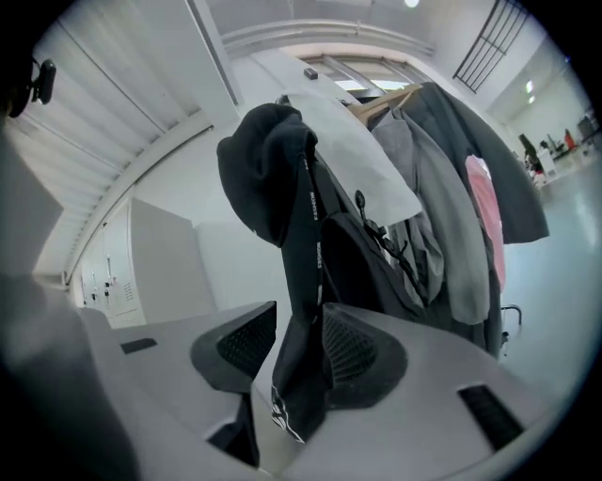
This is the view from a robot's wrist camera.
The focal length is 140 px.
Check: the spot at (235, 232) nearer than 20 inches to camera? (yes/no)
no
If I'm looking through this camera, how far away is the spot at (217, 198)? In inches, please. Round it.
33
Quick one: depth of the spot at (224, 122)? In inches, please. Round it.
37
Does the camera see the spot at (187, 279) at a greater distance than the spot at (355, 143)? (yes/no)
yes
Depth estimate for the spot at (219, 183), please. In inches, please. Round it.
34
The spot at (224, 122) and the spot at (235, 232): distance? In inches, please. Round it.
39
